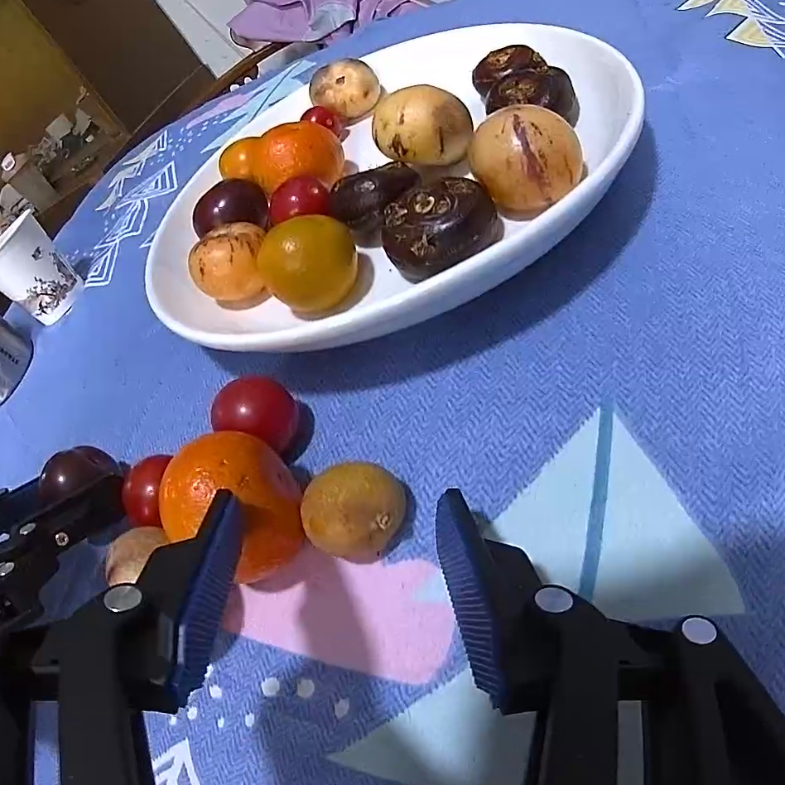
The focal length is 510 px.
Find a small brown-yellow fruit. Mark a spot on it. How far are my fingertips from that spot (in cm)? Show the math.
Where the fingertips would meet: pixel (345, 513), depth ≈ 12.9 cm
Small brown-yellow fruit: pixel (353, 509), depth ≈ 13.2 cm
Forward = object depth - fingertip depth = 13.2 - 12.9 = 0.3 cm
Right of the fingertips ≈ 0.2 cm
Down from the fingertips ≈ 0.0 cm
Total distance = √(forward² + right² + down²) = √(0.3² + 0.2² + 0.0²) = 0.4 cm
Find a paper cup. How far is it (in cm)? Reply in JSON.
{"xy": [22, 262], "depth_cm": 34.4}
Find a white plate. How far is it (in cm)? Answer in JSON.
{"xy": [611, 94], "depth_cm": 17.4}
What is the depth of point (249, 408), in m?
0.17
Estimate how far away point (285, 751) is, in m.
0.12
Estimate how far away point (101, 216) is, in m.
0.50
